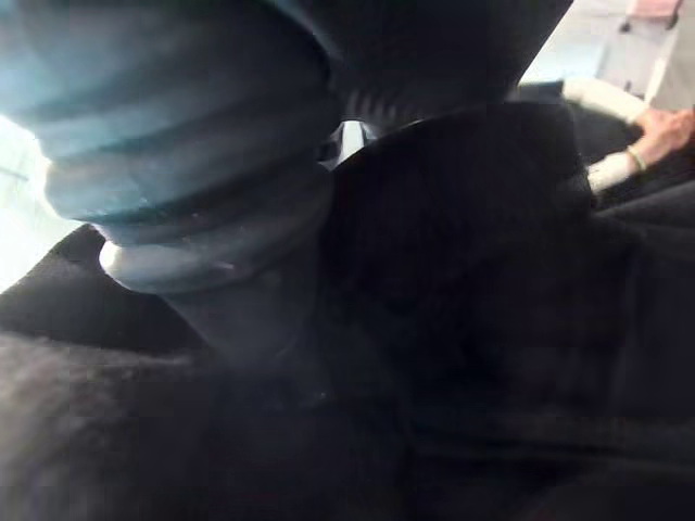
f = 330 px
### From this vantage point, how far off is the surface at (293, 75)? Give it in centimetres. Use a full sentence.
In this image, the depth of the surface at (293, 75) is roughly 6.7 cm.

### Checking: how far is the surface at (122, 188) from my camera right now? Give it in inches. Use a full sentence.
From the lens, the surface at (122, 188) is about 2.4 in away.

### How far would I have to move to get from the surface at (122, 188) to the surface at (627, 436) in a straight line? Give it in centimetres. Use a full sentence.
The actual distance between the surface at (122, 188) and the surface at (627, 436) is close to 11.5 cm.

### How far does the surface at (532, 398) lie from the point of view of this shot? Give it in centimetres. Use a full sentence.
From the viewpoint of this photo, the surface at (532, 398) is 8.0 cm away.

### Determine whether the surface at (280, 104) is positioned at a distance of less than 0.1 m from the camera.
yes

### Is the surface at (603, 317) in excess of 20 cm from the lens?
no

